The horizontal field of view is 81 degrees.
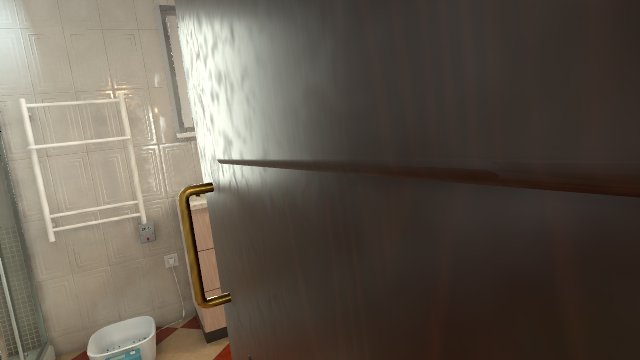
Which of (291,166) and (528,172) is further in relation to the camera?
(291,166)

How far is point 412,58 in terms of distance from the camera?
0.13 metres

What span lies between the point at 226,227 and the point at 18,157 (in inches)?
90.54

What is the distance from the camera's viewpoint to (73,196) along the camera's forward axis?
2.26 m

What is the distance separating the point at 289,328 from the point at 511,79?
0.28 metres

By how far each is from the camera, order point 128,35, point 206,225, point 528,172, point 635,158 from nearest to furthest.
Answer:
point 635,158 < point 528,172 < point 206,225 < point 128,35

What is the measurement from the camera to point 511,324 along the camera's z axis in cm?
11.7

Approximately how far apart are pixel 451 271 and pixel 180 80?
8.869 feet

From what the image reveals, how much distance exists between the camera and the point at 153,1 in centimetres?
238.8

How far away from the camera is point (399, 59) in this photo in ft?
0.45

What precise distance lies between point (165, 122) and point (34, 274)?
1.17 meters

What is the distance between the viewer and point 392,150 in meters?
0.15

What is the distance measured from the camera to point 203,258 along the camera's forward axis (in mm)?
2107

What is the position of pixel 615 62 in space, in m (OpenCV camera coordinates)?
(0.061, -0.024, 0.078)

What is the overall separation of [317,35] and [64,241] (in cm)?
260.8

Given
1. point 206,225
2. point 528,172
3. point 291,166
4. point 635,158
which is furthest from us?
point 206,225

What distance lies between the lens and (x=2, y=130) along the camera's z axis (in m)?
2.09

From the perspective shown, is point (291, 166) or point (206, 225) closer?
point (291, 166)

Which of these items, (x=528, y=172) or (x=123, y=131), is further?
(x=123, y=131)

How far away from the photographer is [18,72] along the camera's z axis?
2111 millimetres

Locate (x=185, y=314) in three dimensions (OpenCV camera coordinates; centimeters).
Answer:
(-92.4, 92.4, 258.6)

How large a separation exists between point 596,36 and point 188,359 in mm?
2374

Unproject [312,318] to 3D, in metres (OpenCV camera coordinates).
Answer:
(-0.005, 0.098, 0.266)
